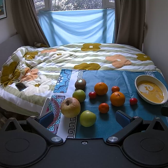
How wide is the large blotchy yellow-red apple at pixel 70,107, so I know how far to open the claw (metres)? approximately 0.07 m
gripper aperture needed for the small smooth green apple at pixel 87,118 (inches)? approximately 2 in
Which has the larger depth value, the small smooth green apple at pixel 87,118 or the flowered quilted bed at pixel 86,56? the flowered quilted bed
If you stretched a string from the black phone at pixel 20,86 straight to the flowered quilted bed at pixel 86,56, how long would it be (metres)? approximately 0.79 m
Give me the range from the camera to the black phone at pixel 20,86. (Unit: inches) approximately 31 in
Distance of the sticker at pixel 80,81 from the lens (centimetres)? approximately 44 cm
